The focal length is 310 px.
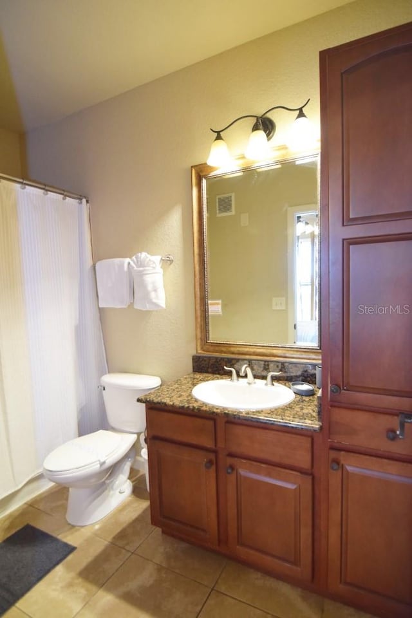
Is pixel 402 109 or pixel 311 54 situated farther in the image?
pixel 311 54

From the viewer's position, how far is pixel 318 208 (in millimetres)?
1578

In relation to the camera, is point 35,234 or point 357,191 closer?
point 357,191

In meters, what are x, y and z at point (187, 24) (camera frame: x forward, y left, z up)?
(1.56, 0.09, 1.42)

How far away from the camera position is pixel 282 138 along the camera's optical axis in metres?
1.64

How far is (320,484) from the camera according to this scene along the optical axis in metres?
1.21

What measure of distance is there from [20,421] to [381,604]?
79.8 inches

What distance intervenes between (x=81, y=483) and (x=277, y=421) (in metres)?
1.21

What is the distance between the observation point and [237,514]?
1389 millimetres

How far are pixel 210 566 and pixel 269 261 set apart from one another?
1.56 m

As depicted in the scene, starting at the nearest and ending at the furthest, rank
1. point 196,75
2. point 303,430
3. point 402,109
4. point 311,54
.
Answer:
point 402,109
point 303,430
point 311,54
point 196,75

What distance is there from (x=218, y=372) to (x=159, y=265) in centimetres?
77

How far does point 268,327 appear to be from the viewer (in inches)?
69.6

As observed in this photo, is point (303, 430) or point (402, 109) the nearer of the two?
point (402, 109)

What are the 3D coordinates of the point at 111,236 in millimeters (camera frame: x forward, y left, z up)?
(2260, 688, 524)

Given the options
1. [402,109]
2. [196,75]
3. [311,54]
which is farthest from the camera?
[196,75]

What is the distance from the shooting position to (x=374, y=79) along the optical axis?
103 centimetres

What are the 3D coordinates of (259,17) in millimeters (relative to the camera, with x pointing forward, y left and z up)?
(1524, -259, 1426)

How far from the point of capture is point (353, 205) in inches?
42.9

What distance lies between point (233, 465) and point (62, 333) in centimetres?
147

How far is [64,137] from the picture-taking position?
2375mm

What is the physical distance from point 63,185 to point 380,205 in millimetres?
2268

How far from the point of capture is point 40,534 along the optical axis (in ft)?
5.75
